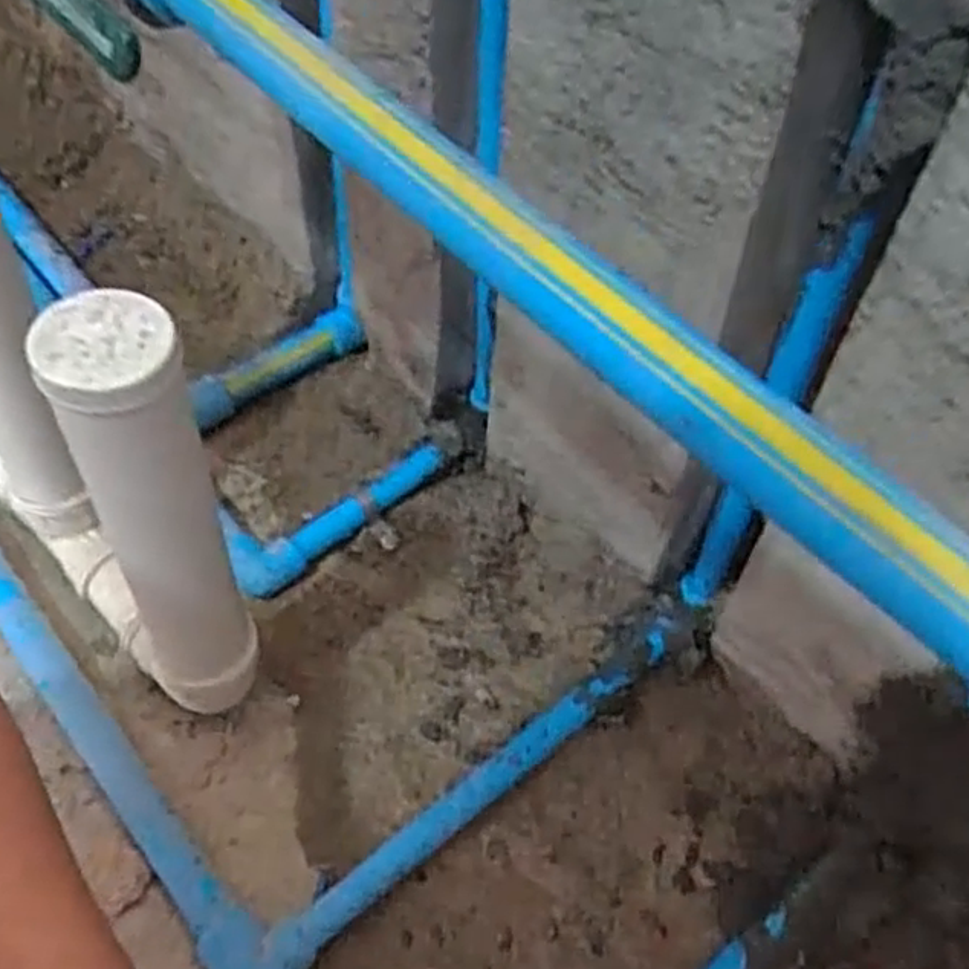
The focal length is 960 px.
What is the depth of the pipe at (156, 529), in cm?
43.9
